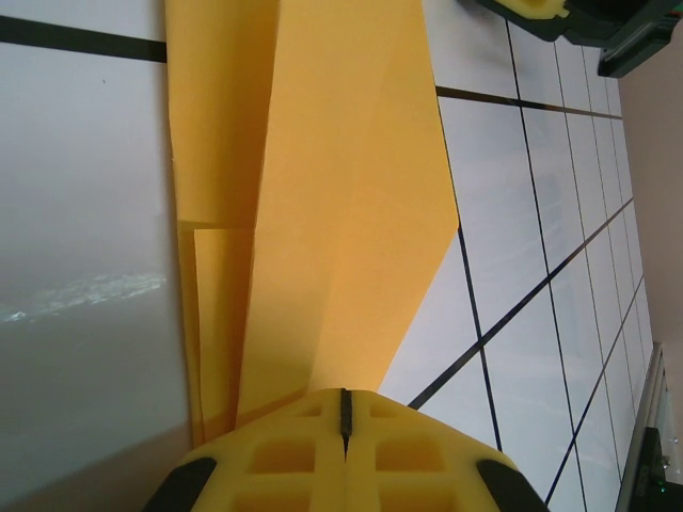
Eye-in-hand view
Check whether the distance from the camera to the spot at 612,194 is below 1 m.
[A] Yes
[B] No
[A] Yes

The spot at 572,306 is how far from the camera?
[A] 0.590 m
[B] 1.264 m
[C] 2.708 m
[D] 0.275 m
[D] 0.275 m

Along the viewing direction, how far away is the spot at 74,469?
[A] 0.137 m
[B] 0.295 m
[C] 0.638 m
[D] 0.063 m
[D] 0.063 m

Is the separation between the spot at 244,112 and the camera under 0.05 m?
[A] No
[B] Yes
[A] No

